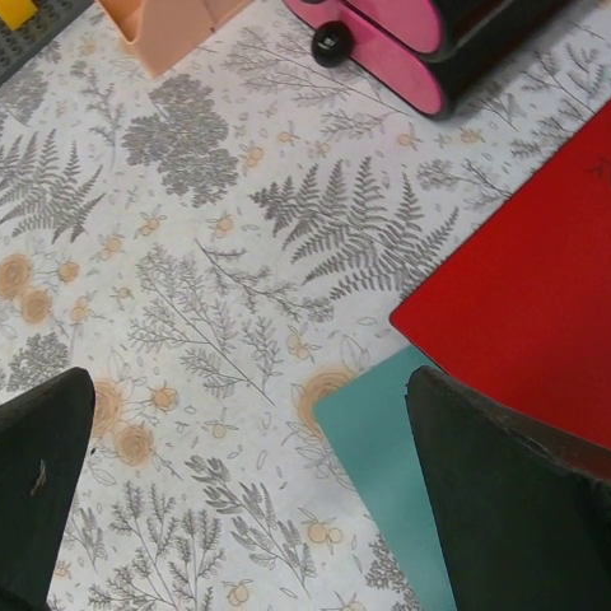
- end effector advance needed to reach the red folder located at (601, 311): 0.112 metres.
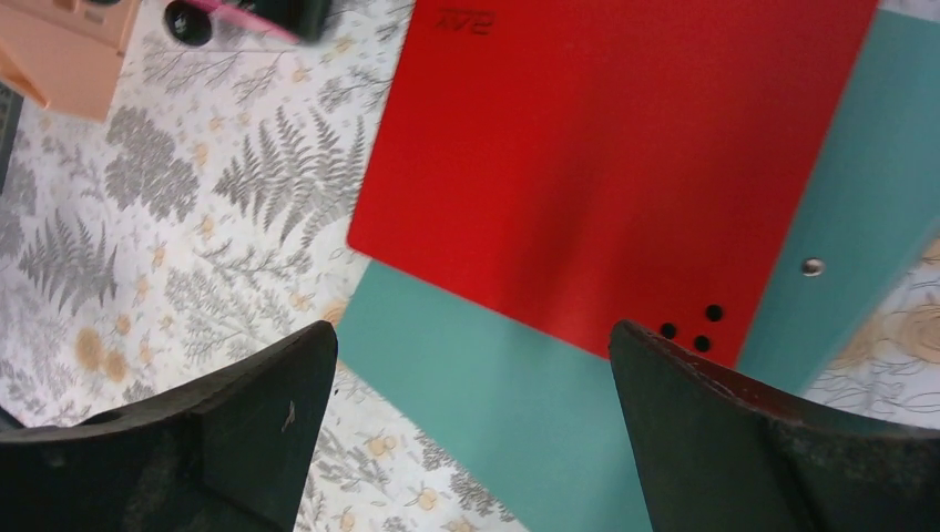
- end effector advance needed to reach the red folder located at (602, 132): 0.128 metres.
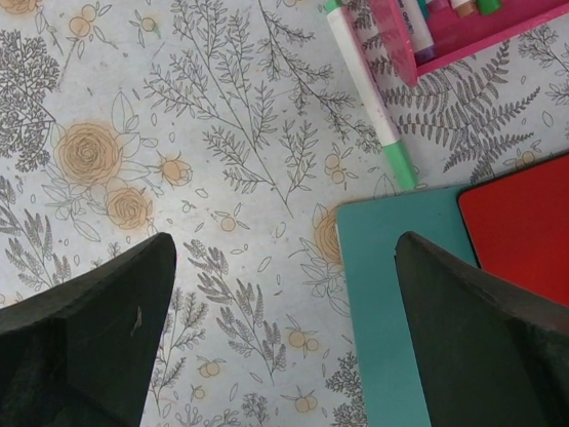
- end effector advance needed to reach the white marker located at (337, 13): 0.160 metres.
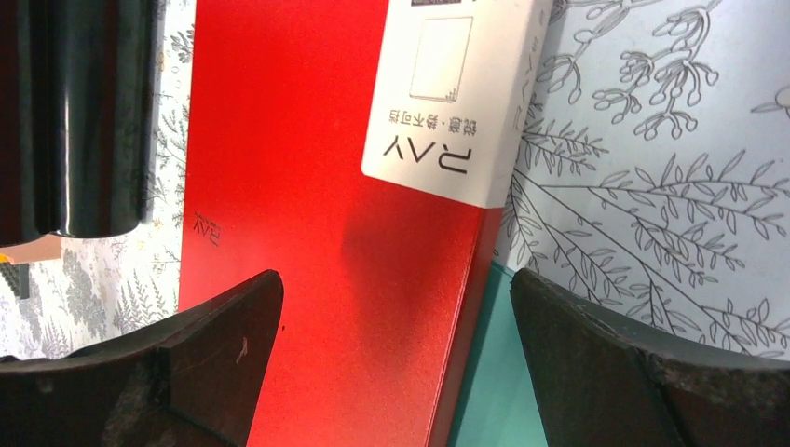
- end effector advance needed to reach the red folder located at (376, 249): 0.016 metres.
